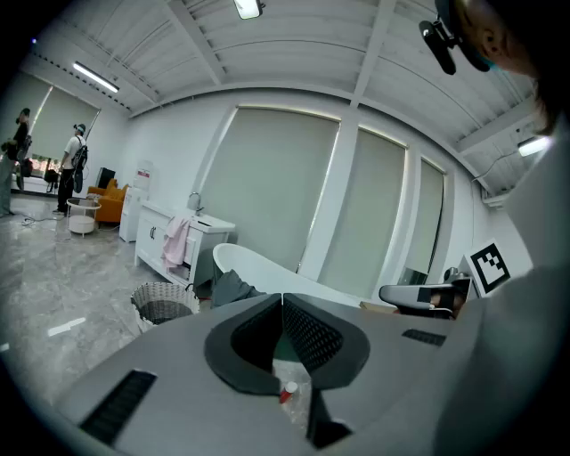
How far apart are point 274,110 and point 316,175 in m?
1.193

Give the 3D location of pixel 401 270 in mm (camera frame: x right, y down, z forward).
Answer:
(1305, 464, 1171)

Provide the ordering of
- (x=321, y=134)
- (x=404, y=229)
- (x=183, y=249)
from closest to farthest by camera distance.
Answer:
(x=183, y=249), (x=404, y=229), (x=321, y=134)

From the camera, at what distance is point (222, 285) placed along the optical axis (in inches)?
25.37

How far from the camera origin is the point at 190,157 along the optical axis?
5.062ft

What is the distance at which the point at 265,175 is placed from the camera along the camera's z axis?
156.9 cm

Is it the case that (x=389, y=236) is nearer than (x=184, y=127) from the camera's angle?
Yes

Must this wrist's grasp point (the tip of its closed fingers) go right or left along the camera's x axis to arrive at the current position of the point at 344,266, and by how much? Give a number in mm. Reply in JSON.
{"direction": "right", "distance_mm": 689}

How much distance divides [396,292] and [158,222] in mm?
1618

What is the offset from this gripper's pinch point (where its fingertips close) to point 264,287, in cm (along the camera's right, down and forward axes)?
(-18.2, 51.8, 112.8)

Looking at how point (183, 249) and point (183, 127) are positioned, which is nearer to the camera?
point (183, 249)

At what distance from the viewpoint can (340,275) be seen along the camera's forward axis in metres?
1.429

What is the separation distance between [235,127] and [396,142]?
224.8 cm

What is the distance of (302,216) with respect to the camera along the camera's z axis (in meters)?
1.510

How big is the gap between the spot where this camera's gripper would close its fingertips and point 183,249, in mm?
1192

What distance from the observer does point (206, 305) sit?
3.648 ft

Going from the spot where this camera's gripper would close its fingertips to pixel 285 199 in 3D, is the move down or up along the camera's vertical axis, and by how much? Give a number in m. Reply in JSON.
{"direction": "up", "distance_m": 0.384}

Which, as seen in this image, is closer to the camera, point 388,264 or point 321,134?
point 388,264

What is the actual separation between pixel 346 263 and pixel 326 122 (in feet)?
6.022

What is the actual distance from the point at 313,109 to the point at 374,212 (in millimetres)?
1550

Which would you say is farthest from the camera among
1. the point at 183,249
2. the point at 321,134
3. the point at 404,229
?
the point at 321,134

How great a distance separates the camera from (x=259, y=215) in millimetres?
1565

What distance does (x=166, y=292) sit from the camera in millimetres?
675

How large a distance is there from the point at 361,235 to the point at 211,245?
1.572 metres

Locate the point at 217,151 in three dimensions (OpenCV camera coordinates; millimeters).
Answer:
(-928, -1093, 1660)

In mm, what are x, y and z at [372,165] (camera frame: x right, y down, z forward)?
(1112, -786, 1401)

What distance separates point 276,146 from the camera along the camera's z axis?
1.563 metres
